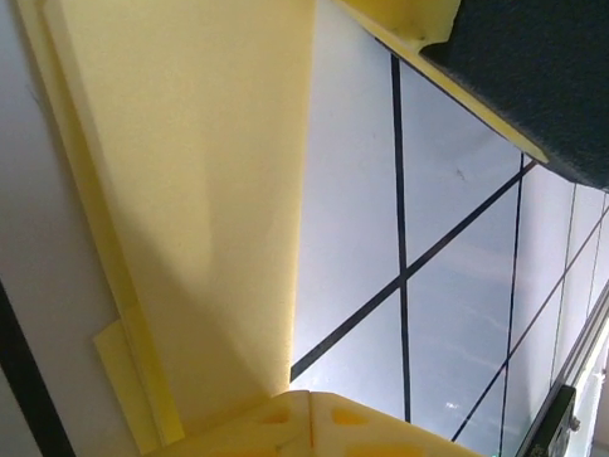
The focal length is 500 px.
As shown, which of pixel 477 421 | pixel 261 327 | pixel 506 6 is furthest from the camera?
pixel 477 421

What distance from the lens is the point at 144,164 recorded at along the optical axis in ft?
0.24

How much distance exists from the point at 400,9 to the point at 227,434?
0.07 metres

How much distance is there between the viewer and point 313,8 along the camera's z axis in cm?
9.8

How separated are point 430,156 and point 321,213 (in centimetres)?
5.2

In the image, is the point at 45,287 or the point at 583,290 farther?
the point at 583,290

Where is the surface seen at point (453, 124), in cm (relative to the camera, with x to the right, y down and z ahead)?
(4.6, -3.2, 15.6)

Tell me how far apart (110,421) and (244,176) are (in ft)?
0.15

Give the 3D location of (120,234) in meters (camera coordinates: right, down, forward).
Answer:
(-0.028, 0.001, 0.074)

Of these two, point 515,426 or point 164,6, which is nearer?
point 164,6

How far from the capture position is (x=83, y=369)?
74 mm

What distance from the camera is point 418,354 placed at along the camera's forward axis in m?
0.17

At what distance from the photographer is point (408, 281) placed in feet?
0.50

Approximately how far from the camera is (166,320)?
0.272ft

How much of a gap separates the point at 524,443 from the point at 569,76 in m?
0.33

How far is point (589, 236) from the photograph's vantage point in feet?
1.20

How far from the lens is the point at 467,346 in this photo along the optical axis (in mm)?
205

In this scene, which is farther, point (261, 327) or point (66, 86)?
point (261, 327)

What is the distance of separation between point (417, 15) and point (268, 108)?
3.5cm

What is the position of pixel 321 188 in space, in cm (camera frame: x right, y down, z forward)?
(0.4, -0.9, 11.0)

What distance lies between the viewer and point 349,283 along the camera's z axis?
127mm

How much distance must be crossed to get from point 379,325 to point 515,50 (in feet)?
0.30

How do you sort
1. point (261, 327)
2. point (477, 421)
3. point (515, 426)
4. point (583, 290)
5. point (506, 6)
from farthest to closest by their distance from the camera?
point (583, 290)
point (515, 426)
point (477, 421)
point (261, 327)
point (506, 6)
